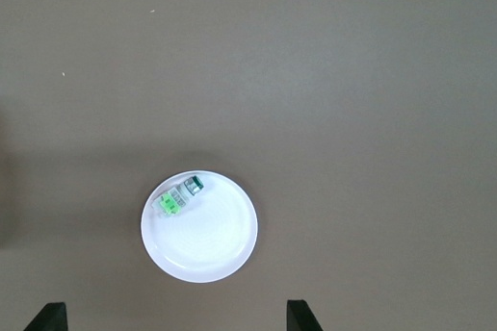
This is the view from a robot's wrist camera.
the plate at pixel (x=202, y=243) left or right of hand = Right.
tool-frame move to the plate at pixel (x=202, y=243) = Right 1.7 cm, down 10.8 cm, forward 43.6 cm.
